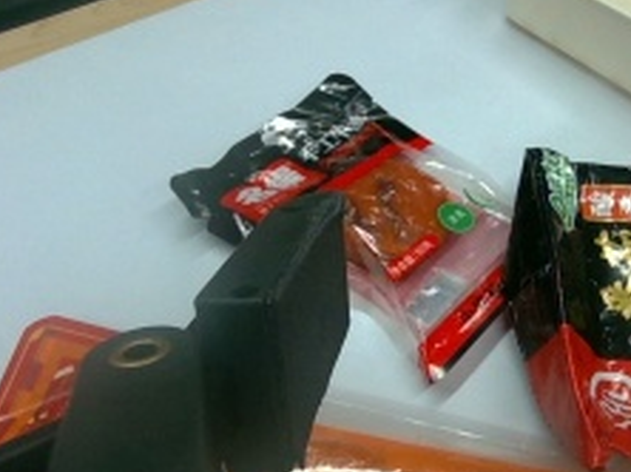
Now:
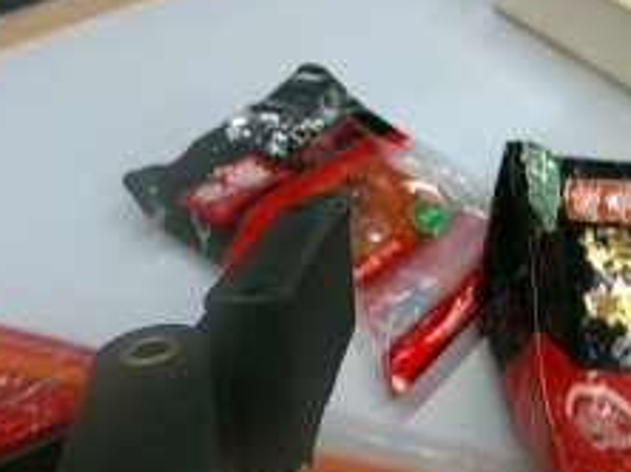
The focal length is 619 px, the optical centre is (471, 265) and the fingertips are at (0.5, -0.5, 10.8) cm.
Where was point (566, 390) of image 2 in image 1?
[590, 377]
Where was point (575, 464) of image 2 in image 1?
[603, 441]
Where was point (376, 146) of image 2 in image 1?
[402, 152]
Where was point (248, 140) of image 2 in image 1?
[282, 146]
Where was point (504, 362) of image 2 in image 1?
[531, 351]
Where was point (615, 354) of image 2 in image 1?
out of view
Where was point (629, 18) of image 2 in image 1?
out of view
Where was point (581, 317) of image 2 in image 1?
[599, 310]
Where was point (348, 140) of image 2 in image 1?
[376, 146]
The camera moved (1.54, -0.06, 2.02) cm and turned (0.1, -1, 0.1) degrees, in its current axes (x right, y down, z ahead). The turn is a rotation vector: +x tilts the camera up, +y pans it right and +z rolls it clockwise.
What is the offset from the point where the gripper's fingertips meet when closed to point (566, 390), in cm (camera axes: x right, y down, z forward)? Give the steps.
In image 1: (590, 377)
Lens distortion: small
Corrected for the turn = (590, 377) rotated by (-0.1, 1, -0.1) degrees = (601, 378)
Shift in x = 601 - 566 = 35 px
Pixels from centre = 601 - 471 = 130 px
Depth = (focal length × move right - pixels from centre × move ahead) / shift = (619 × 1.54 - 130 × 2.02) / 35 = (953.26 - 262.6) / 35 = 690.66 / 35 = 19.7 cm
Right of the camera = (x - centre x) × depth / focal length = (566 - 471) × 19.7 / 619 = 3.0 cm
Down from the camera = (y - centre y) × depth / focal length = (390 - 265) × 19.7 / 619 = 4.0 cm
From the fingertips = (right, down, depth) - fingertips = (3.0, 4.0, 19.7) - (0.5, -0.5, 10.8) = (2.5, 4.5, 8.9) cm
If I closed now, would that point be between the fingertips? no
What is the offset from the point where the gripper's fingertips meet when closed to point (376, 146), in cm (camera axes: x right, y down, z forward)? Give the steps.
In image 1: (402, 152)
Lens distortion: small
Corrected for the turn = (402, 152) rotated by (-0.1, 1, -0.1) degrees = (413, 153)
Shift in x = 413 - 376 = 37 px
Pixels from centre = 413 - 471 = -58 px
Depth = (focal length × move right - pixels from centre × move ahead) / shift = (619 × 1.54 - (-58) × 2.02) / 37 = (953.26 - (-117.16)) / 37 = 1070.42 / 37 = 28.9 cm
Right of the camera = (x - centre x) × depth / focal length = (376 - 471) × 28.9 / 619 = -4.4 cm
Down from the camera = (y - centre y) × depth / focal length = (146 - 265) × 28.9 / 619 = -5.6 cm
From the fingertips = (right, down, depth) - fingertips = (-4.4, -5.6, 28.9) - (0.5, -0.5, 10.8) = (-4.9, -5.1, 18.1) cm
If I closed now, would that point be between the fingertips? no
